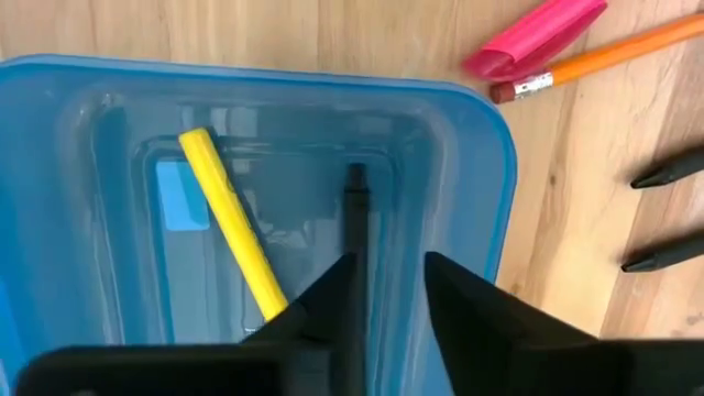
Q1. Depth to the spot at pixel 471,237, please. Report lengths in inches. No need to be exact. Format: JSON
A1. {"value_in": 6}

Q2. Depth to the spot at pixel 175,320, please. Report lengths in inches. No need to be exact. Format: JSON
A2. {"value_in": 6}

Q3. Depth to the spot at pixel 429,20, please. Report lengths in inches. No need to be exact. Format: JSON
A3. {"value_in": 5}

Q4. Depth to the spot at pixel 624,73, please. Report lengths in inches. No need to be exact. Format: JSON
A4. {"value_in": 6}

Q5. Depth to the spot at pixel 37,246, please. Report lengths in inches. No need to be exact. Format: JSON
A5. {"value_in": 5}

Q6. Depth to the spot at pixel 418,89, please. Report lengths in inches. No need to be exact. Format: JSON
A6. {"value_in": 5}

